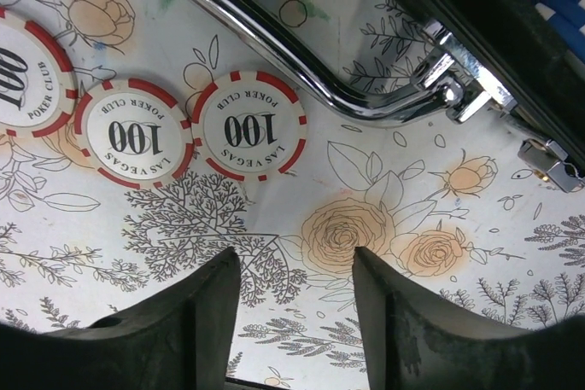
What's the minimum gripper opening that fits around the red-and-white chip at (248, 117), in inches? 1.6 in
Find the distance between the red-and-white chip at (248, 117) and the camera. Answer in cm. 12.9 cm
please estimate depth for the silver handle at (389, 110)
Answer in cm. 11.2 cm
